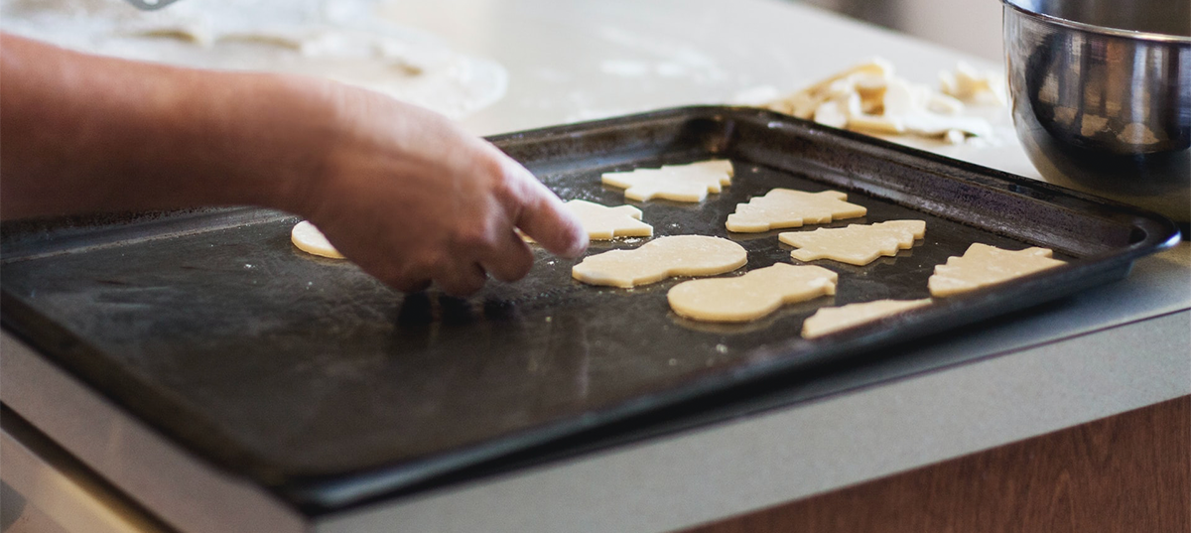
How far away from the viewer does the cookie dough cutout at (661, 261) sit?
769 mm
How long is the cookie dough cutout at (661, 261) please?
80 mm
